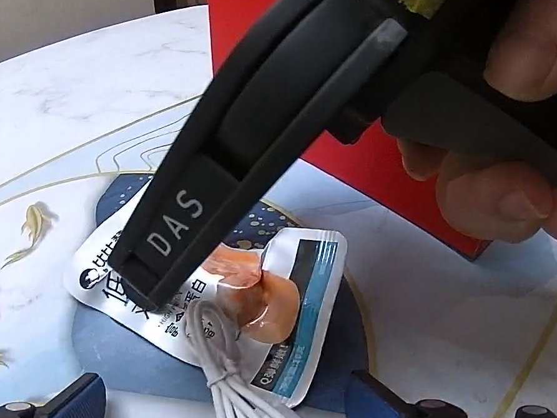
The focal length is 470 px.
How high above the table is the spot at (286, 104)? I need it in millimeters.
The spot at (286, 104) is 119 millimetres above the table.
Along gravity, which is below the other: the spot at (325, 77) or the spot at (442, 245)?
Of the spot at (325, 77) and the spot at (442, 245), the spot at (442, 245) is lower.
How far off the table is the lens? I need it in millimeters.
The lens's height over the table is 151 millimetres.
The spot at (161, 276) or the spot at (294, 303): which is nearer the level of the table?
The one that's lower is the spot at (294, 303).
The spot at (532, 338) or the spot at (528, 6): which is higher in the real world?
The one that's higher is the spot at (528, 6).
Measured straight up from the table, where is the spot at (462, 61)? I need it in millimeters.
Measured up from the table, the spot at (462, 61) is at 120 millimetres.
